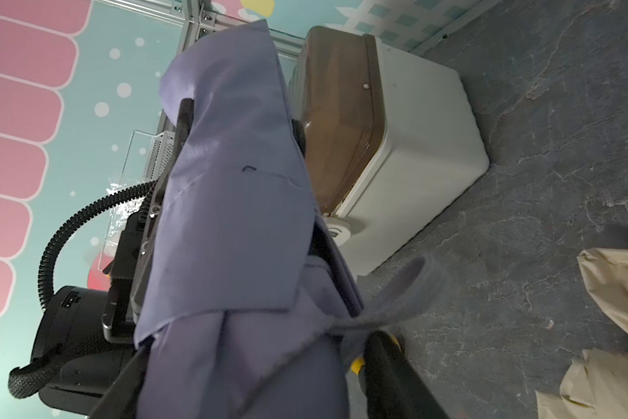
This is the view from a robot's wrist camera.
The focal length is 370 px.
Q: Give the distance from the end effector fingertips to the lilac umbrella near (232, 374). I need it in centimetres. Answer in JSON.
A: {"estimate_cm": 2.2}
